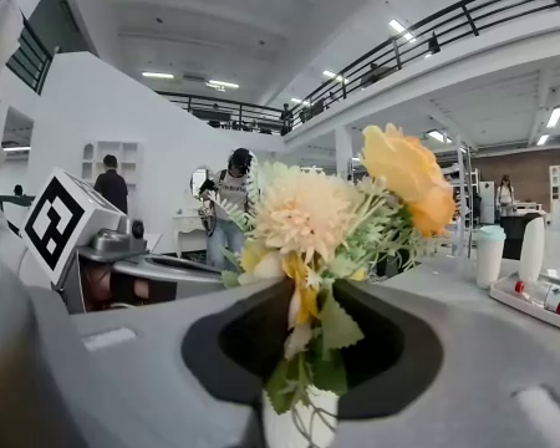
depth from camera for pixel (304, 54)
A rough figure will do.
3.9 m
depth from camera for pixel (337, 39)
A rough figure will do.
3.2 m
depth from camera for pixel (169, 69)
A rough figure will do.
5.2 m
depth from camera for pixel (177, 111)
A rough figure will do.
2.8 m
